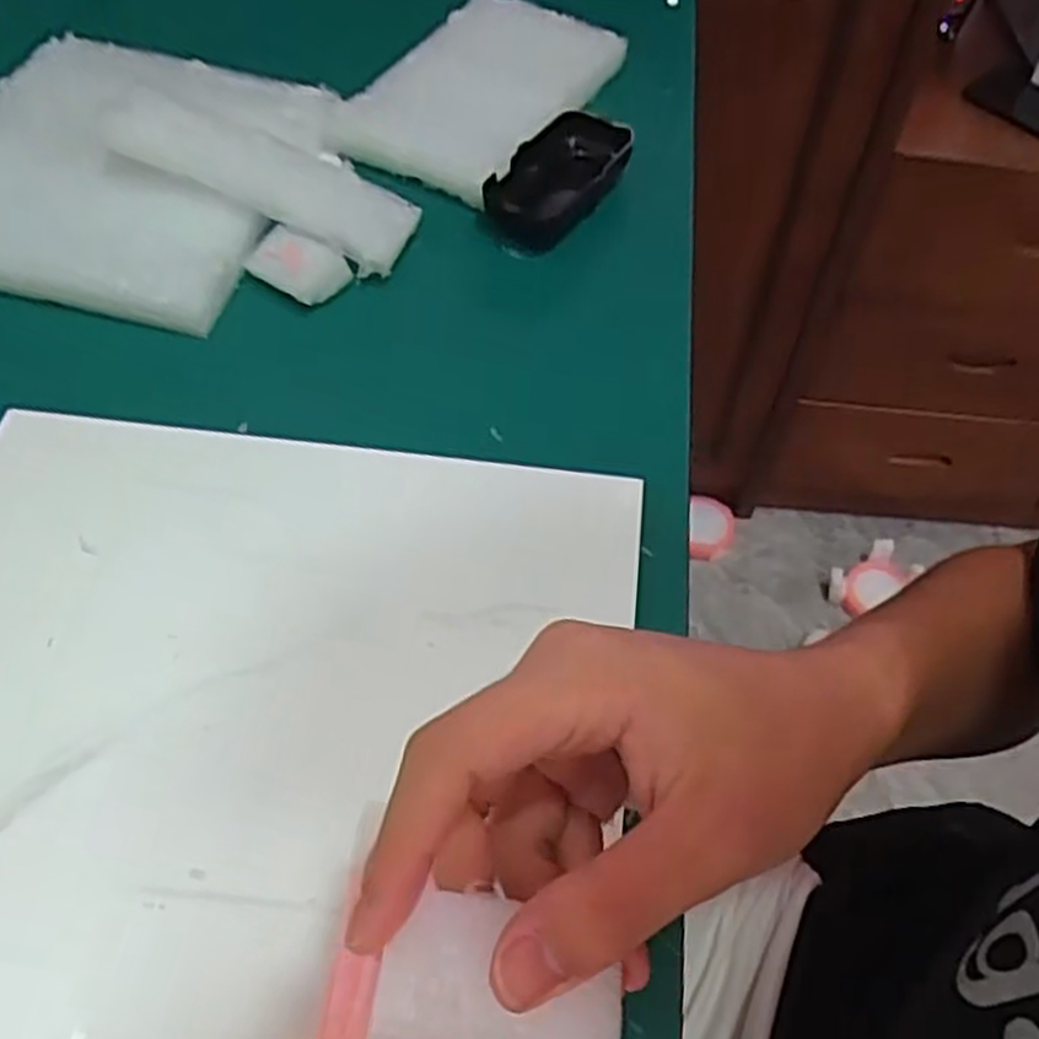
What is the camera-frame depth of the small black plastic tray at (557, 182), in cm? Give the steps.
Edge pixels: (620, 124), (505, 241)
Actual size parallel to the image plane ≈ 10.2 cm
Size in pixels = √((620 − 505)² + (241 − 124)²) = 164 px
Focal length ≈ 940 px
Distance from the camera = focal length × actual size ÷ size in pixels = 940 × 10.2 ÷ 164 = 58.5 cm
